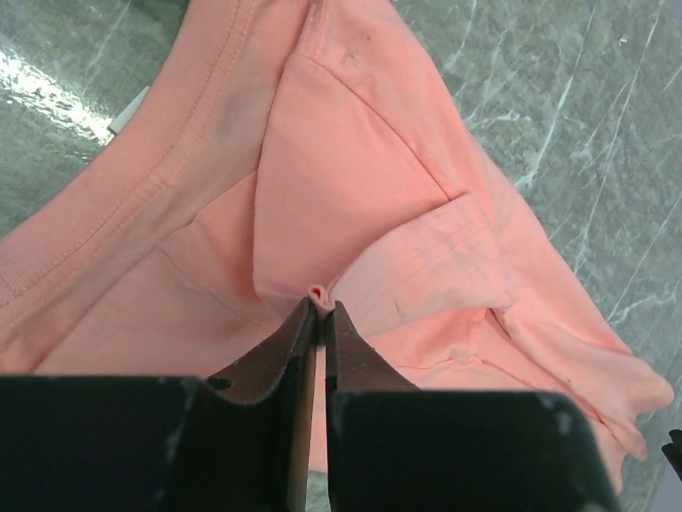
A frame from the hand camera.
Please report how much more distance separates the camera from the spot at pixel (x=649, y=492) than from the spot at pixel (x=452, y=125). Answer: 39.9 centimeters.
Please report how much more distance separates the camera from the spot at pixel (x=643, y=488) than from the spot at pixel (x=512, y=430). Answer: 59.5 centimeters.
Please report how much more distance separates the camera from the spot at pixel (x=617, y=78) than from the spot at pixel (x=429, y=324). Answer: 10.8 centimeters.
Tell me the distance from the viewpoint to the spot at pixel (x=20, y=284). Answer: 16.5 centimeters.
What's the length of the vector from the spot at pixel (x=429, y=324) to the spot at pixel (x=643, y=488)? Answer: 61.0 centimeters.
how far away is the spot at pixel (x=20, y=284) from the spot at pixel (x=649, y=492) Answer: 85.4 centimeters.
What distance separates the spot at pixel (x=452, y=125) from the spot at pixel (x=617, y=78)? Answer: 25.6 centimeters.
